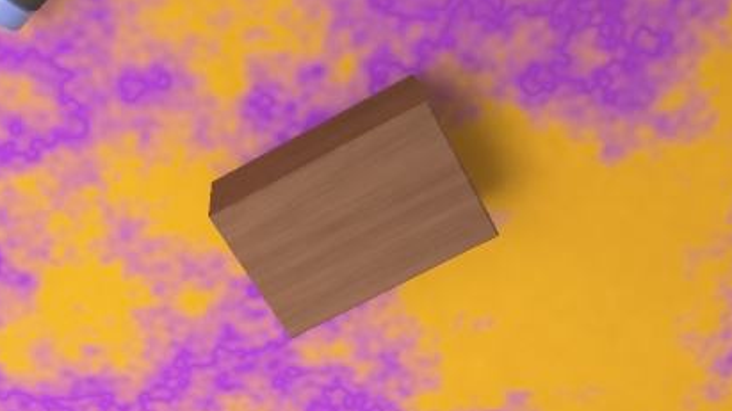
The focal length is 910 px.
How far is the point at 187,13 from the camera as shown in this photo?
0.263 metres

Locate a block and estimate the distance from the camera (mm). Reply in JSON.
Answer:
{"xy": [349, 209], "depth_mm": 268}

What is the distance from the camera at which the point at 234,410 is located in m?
0.327

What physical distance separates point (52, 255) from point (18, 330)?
3.2cm

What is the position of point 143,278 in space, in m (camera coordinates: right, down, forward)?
(-0.074, 0.024, 0.300)

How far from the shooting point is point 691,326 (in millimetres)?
333

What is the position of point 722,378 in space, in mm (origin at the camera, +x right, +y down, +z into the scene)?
(129, 62, 345)

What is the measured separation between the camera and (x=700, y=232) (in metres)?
0.316

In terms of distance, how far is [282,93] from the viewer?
0.277 m

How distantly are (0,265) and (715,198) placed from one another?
9.32 inches

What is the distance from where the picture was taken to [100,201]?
0.286 metres

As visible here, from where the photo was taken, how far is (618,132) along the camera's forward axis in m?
0.297

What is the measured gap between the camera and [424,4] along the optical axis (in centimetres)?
27.1
